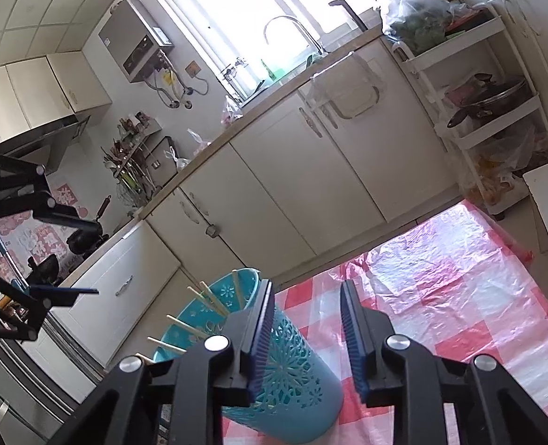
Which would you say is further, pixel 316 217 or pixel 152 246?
pixel 152 246

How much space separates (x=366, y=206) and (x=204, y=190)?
2.407 feet

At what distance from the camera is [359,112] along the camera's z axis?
88.2cm

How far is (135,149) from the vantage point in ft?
5.771

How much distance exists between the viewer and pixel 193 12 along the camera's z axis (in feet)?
4.848

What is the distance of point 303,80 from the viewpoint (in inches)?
38.42

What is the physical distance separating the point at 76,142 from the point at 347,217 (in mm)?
2028

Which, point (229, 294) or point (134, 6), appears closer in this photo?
point (229, 294)

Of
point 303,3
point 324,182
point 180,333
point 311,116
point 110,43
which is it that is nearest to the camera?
point 180,333

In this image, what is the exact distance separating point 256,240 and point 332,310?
101.6 centimetres

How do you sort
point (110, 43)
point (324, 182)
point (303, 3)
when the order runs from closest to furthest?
1. point (324, 182)
2. point (303, 3)
3. point (110, 43)

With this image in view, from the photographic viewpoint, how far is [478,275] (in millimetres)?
245

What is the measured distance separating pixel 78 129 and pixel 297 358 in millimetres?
2017

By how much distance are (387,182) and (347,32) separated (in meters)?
0.917

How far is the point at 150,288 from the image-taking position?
4.405ft

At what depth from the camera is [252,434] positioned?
274mm

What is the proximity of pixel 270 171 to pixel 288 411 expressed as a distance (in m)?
1.051

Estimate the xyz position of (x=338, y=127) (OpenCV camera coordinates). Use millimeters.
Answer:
(235, -359, 1022)

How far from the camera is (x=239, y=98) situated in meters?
1.623

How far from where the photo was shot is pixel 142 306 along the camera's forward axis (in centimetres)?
125.6

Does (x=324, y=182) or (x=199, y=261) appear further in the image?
(x=199, y=261)

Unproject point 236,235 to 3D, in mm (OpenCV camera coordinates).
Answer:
(-185, 64, 1397)

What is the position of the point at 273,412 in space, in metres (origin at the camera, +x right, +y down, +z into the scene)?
(-0.005, 0.158, 0.204)
